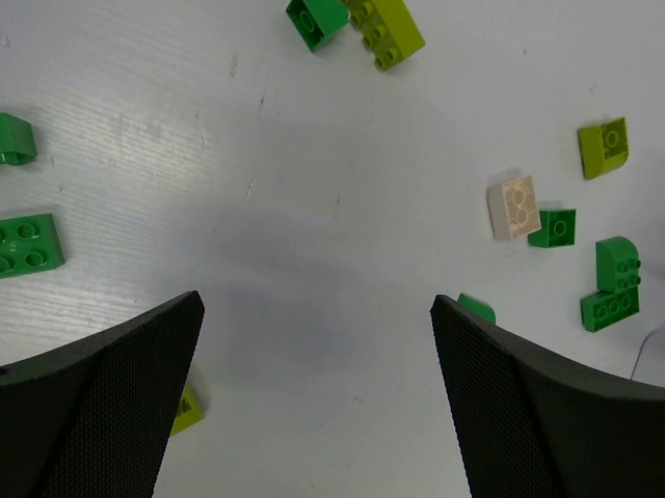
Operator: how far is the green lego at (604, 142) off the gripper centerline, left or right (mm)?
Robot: The left-right offset of the green lego at (604, 142) with respect to the end effector is 239 millimetres to the right.
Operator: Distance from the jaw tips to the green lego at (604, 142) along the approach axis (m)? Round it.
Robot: The approach-axis offset between the TCP and the green lego at (604, 142) is 0.22 metres.
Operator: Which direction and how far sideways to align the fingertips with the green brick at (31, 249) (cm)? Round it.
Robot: The TCP must translate sideways to align with the green brick at (31, 249), by 16 centimetres to the left.
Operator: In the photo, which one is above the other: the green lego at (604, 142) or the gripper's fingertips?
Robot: The green lego at (604, 142) appears above the gripper's fingertips in the photo.
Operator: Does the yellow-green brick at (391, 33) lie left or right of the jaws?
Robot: The yellow-green brick at (391, 33) is positioned to the gripper's right.
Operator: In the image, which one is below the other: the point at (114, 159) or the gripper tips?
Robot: In the image, the gripper tips are below the point at (114, 159).
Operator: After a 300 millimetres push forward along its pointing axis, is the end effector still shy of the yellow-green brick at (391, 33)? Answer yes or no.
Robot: no
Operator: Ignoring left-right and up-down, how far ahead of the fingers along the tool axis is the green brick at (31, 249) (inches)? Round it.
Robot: Counting only the direction the gripper points, the green brick at (31, 249) is ahead of the jaw tips by 2 inches.
